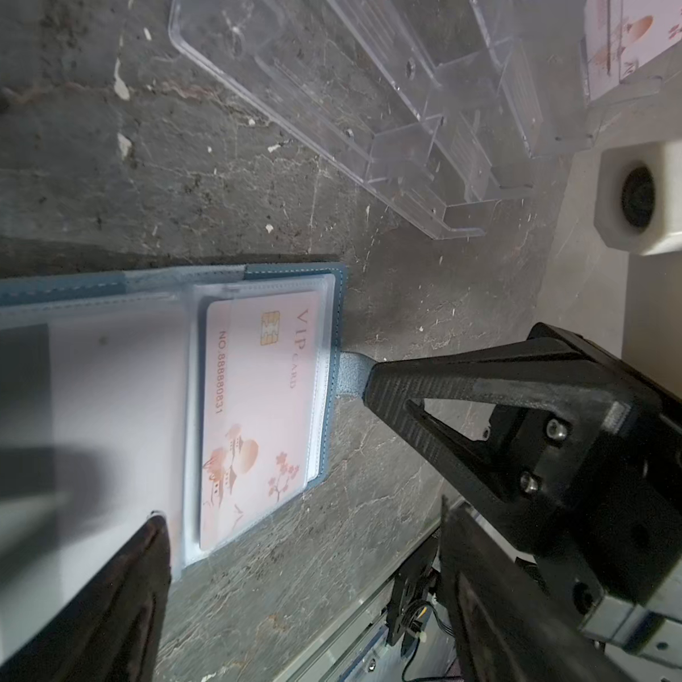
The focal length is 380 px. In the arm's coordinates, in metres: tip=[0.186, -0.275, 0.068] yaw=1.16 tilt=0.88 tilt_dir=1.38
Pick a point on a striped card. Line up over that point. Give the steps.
Striped card: at (61, 413)
Going straight down, the gripper lands at: (190, 461)
Gap right in the picture ≈ -0.033 m
Gap up in the picture ≈ 0.031 m
Picture right, in the arm's axes = (cos(yaw), sin(yaw)) = (cos(1.16), sin(1.16)) = (0.399, 0.917)
Picture up, in the arm's axes = (-sin(yaw), cos(yaw)) = (-0.917, 0.399)
Move = gap right · picture right + gap up · picture up = -0.033 · (0.399, 0.917) + 0.031 · (-0.917, 0.399) = (-0.042, -0.018) m
Goal = tip + move = (0.186, -0.275) + (-0.042, -0.018) = (0.144, -0.293) m
Length of the move = √((-0.042)² + (-0.018)²) = 0.046 m
Lined up before the move (within 0.02 m)? 0.046 ≥ 0.02, so no
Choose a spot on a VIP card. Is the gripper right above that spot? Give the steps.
VIP card: at (260, 413)
Going straight down, the gripper lands at: (190, 461)
Gap right in the picture ≈ 0.030 m
Gap up in the picture ≈ 0.003 m
Picture right, in the arm's axes = (cos(yaw), sin(yaw)) = (cos(1.16), sin(1.16)) = (0.399, 0.917)
Picture up, in the arm's axes = (-sin(yaw), cos(yaw)) = (-0.917, 0.399)
Move = gap right · picture right + gap up · picture up = 0.030 · (0.399, 0.917) + 0.003 · (-0.917, 0.399) = (0.009, 0.029) m
Goal = tip + move = (0.186, -0.275) + (0.009, 0.029) = (0.195, -0.246) m
Length of the move = √(0.009² + 0.029²) = 0.030 m
Lined up (within 0.02 m)? 0.030 ≥ 0.02, so no
